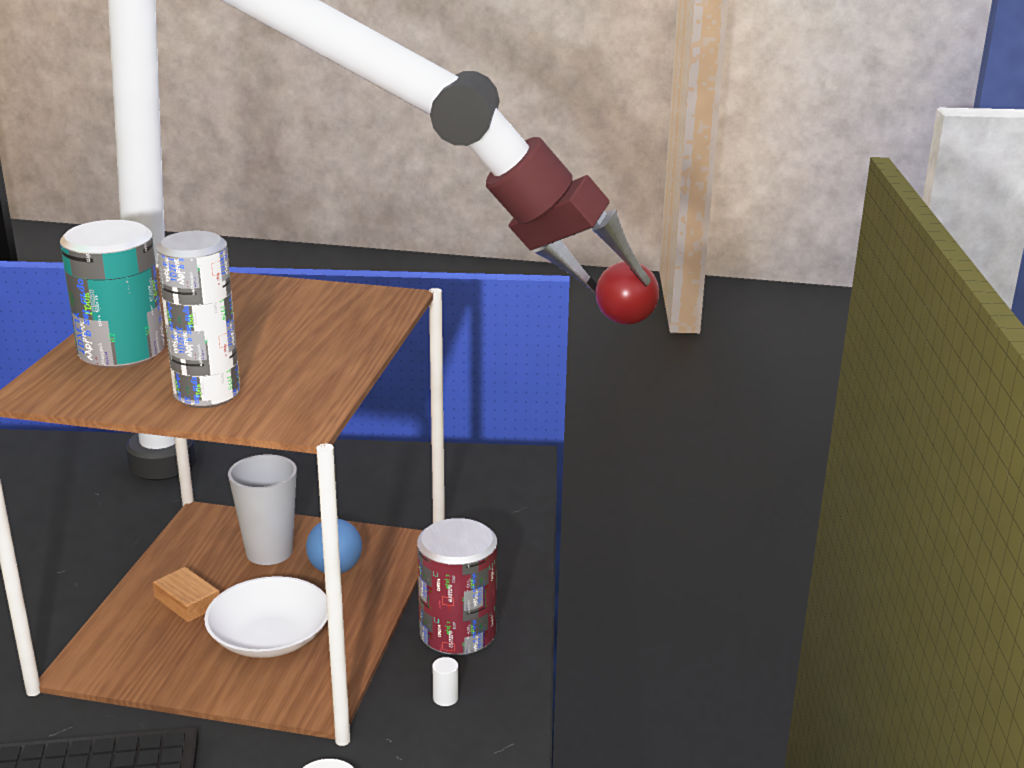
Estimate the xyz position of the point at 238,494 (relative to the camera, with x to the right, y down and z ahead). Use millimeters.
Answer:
(-275, 111, 1271)

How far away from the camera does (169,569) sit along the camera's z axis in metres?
1.302

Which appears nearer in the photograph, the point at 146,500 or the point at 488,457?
the point at 146,500

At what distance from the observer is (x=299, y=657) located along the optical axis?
117.7 cm

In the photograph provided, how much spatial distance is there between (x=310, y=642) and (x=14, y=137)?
3.477 metres

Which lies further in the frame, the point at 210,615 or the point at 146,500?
the point at 146,500

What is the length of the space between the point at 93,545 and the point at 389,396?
483 mm

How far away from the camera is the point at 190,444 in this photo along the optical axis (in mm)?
1486

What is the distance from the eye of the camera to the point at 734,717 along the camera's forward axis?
2.108m

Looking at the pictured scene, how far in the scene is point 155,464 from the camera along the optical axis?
1.460 metres

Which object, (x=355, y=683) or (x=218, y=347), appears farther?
(x=355, y=683)

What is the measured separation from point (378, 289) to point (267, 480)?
24.4 cm

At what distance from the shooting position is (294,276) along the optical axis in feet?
5.383

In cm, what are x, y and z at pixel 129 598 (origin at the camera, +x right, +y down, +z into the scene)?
(-38.0, 21.3, 125.6)

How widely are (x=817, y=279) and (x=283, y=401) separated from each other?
3056mm

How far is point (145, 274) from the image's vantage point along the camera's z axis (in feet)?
3.479

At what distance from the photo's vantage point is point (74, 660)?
1170 millimetres
